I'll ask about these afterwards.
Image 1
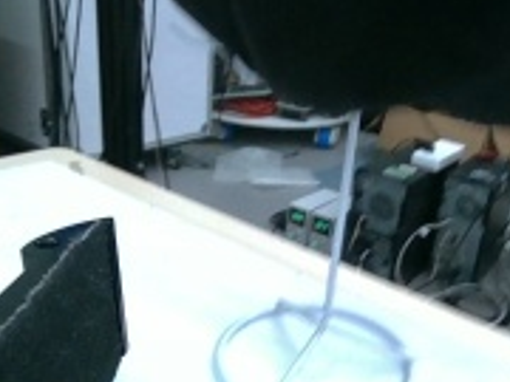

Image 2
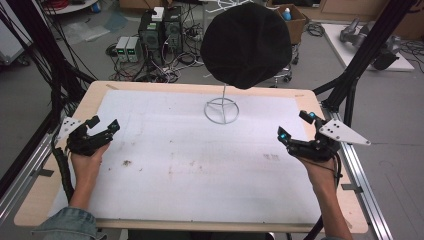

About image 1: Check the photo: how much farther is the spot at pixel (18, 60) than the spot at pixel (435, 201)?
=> approx. 0.55 meters
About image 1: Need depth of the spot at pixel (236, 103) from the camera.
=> approx. 3.29 meters
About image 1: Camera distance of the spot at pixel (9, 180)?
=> approx. 0.72 meters
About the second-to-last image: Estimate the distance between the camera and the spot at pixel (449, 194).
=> approx. 1.84 meters
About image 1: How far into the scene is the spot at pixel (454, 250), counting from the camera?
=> approx. 1.85 meters
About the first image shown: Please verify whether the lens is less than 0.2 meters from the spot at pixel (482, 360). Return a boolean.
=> false
